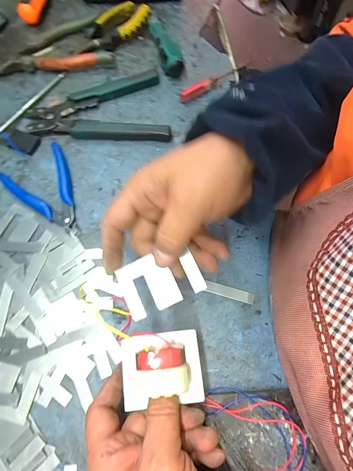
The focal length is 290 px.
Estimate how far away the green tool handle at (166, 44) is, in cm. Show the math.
Edge pixels: (156, 18), (177, 78)
Physical size ≈ 9.1 cm
Size in the image = √((177 − 156)² + (78 − 18)²) = 64 px
Depth = focal length × physical size / size in the image = 290 × 9.1 / 64 = 41.2 cm
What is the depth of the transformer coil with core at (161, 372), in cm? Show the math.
Edge pixels: (122, 375), (201, 364)
Physical size ≈ 6.7 cm
Size in the image = √((201 − 122)² + (375 − 364)²) = 80 px
Depth = focal length × physical size / size in the image = 290 × 6.7 / 80 = 24.3 cm
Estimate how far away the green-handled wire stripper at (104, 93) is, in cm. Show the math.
Edge pixels: (27, 115), (157, 84)
Physical size ≈ 17.8 cm
Size in the image = √((157 − 27)² + (115 − 84)²) = 134 px
Depth = focal length × physical size / size in the image = 290 × 17.8 / 134 = 38.5 cm
